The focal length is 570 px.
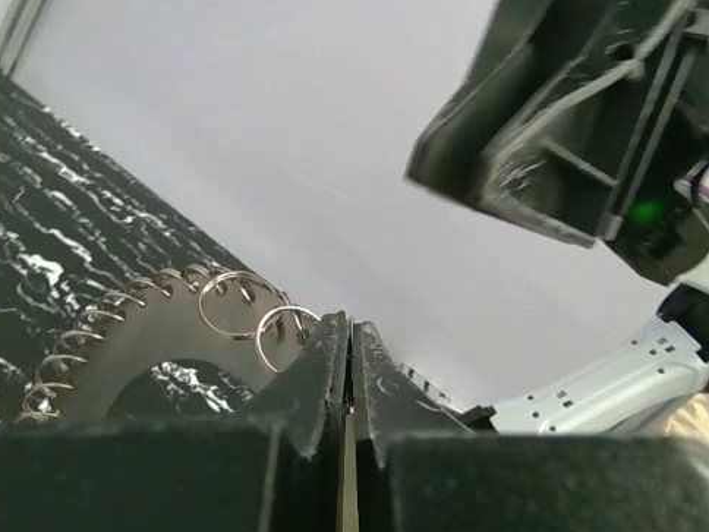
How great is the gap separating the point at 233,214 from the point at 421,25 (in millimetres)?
365

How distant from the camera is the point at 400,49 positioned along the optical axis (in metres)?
0.73

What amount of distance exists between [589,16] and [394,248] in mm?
604

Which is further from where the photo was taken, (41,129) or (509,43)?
(41,129)

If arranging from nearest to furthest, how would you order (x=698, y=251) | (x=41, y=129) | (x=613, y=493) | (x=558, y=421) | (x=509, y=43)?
(x=613, y=493)
(x=509, y=43)
(x=698, y=251)
(x=558, y=421)
(x=41, y=129)

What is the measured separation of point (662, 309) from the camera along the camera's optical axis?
518 millimetres

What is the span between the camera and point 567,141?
7.14 inches

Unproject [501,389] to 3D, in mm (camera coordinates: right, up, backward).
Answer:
(219, -183, -848)

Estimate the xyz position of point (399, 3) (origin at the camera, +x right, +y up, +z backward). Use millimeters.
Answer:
(56, 329, -710)

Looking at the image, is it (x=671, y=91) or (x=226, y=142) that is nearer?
(x=671, y=91)

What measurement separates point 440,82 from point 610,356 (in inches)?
15.88

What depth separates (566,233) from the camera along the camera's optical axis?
0.615 feet

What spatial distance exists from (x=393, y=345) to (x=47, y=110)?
1.904 feet

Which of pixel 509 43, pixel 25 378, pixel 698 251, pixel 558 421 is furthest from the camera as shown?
pixel 558 421

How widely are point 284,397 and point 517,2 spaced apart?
183mm

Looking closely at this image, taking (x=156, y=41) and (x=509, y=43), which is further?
(x=156, y=41)

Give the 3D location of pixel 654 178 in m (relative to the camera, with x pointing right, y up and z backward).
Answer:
(0.158, 0.046, -0.297)

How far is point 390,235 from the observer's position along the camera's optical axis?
80.3 cm

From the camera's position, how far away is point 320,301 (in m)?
0.85

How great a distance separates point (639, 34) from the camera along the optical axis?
0.603 ft

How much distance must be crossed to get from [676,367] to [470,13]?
0.47 metres

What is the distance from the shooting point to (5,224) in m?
0.55

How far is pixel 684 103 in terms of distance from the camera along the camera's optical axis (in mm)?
268
